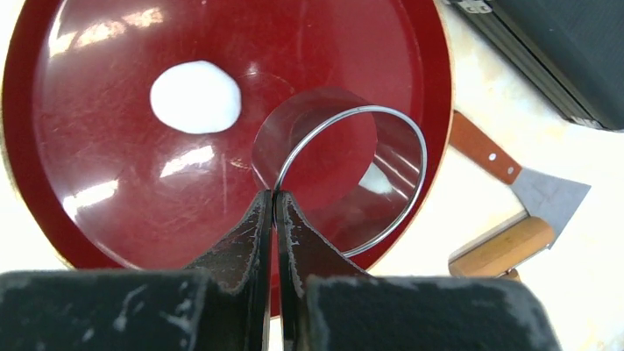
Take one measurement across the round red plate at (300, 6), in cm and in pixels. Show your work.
Real size ≈ 29.8 cm
Opposite edges: (2, 100), (450, 100)
Apparent size = 450 - 2 = 448 px
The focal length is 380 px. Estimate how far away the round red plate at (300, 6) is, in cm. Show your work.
Depth = focal length * real size / apparent size = 380 * 29.8 / 448 = 25.3 cm
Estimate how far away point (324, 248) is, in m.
0.088
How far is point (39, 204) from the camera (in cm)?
22.9
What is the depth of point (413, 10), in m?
0.281
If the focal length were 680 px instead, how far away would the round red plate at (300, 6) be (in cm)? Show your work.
Depth = focal length * real size / apparent size = 680 * 29.8 / 448 = 45.2 cm
